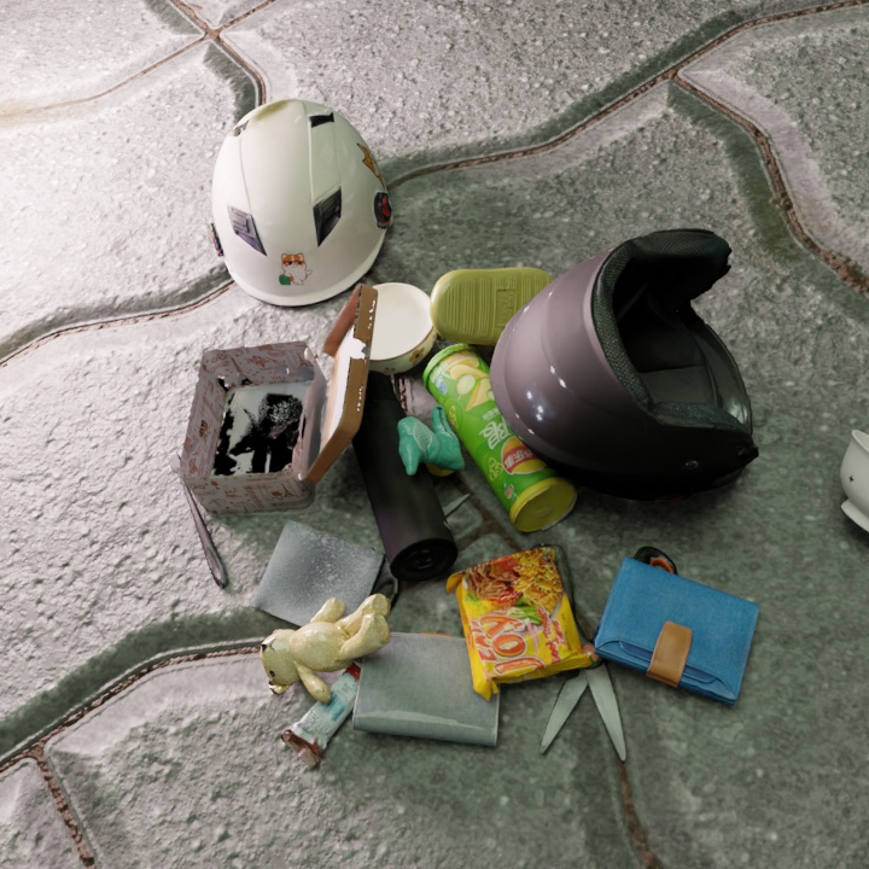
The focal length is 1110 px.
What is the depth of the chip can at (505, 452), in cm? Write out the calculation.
Edges: (436, 353), (556, 523)
Physical span parallel to the image plane ≈ 21.5 cm
Apparent span = √((556 - 436)² + (523 - 353)²) = 208 px
Distance from the camera = focal length · physical span / apparent span = 1110 · 21.5 / 208 = 114.7 cm
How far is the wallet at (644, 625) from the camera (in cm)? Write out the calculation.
Edges: (606, 604), (748, 656)
Physical span parallel to the image plane ≈ 13.6 cm
Apparent span = √((748 - 606)² + (656 - 604)²) = 151 px
Distance from the camera = focal length · physical span / apparent span = 1110 · 13.6 / 151 = 100.0 cm
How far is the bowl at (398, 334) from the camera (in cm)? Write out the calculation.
Edges: (401, 282), (401, 373)
Physical span parallel to the image plane ≈ 10.2 cm
Apparent span = 373 - 282 = 91 px
Distance from the camera = focal length · physical span / apparent span = 1110 · 10.2 / 91 = 124.4 cm
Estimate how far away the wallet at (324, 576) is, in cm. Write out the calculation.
Edges: (274, 550), (372, 592)
Physical span parallel to the image plane ≈ 10.5 cm
Apparent span = √((372 - 274)² + (592 - 550)²) = 107 px
Distance from the camera = focal length · physical span / apparent span = 1110 · 10.5 / 107 = 108.9 cm
